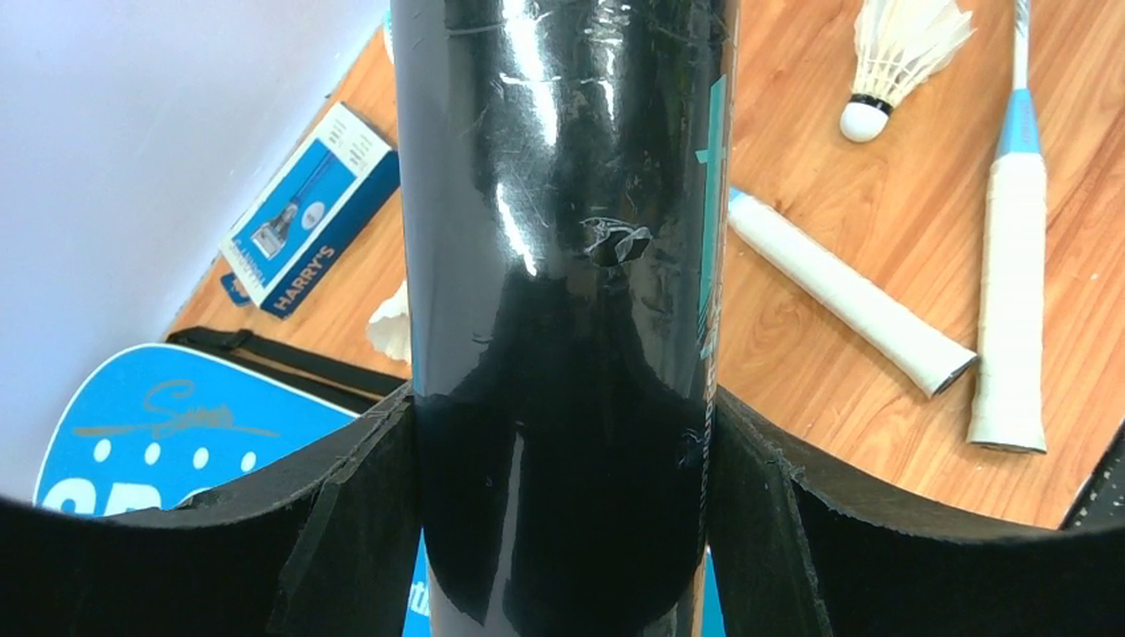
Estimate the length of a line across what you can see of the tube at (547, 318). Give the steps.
Physical size: about 5.5 cm
Endpoints: (411, 318), (717, 318)
Size in pixels = 717 - 411 = 306 px
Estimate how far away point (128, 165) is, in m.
0.543
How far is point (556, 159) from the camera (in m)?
0.085
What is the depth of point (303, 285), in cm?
52.8
